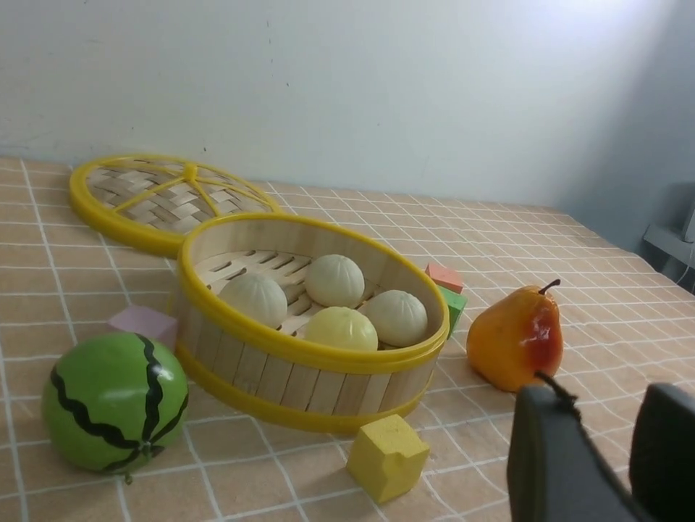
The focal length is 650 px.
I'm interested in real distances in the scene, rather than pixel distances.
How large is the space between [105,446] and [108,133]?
1.515ft

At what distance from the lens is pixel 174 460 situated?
38.5 centimetres

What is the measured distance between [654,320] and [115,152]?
2.259 ft

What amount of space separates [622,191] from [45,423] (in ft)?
3.83

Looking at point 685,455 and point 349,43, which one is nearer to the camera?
point 685,455

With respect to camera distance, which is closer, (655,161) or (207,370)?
(207,370)

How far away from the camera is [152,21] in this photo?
2.210 ft

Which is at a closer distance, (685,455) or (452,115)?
(685,455)

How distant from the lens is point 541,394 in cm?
10.8

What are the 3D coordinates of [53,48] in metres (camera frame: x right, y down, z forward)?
(-0.285, -0.207, 0.640)

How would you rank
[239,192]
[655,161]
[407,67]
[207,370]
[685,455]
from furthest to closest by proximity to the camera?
[655,161] > [407,67] > [239,192] > [207,370] > [685,455]

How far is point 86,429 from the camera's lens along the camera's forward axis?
0.33 metres

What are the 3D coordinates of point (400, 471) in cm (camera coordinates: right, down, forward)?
(3.3, 13.0, 40.2)

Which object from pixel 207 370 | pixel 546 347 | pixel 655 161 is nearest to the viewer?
pixel 207 370

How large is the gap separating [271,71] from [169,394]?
0.51 metres

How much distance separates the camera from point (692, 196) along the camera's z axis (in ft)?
4.60

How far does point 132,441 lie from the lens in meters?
0.34

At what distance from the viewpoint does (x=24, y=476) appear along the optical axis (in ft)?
1.12

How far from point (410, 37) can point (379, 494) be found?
2.025 feet

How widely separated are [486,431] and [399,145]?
517mm

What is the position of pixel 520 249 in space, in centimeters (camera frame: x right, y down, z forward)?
(24.7, -1.6, 93.7)

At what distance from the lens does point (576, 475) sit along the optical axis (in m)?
0.09

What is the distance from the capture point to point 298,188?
87.3 centimetres
